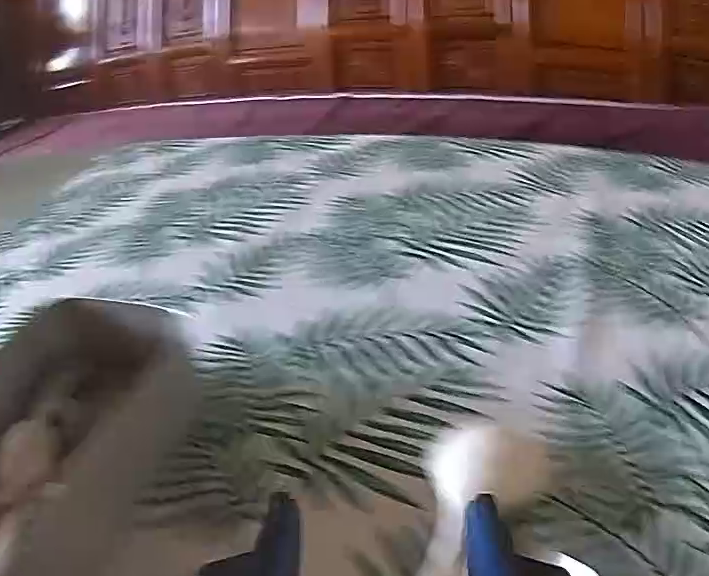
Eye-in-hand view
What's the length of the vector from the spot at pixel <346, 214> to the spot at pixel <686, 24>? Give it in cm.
93.9 centimetres.
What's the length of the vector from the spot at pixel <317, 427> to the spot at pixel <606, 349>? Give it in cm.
17.4 centimetres.
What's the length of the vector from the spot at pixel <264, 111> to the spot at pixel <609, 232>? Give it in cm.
95.5 centimetres.
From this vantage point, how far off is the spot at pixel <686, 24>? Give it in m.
1.011 metres.
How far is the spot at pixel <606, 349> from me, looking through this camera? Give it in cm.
34.0 centimetres.
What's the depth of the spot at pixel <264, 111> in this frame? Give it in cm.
126.2 centimetres.
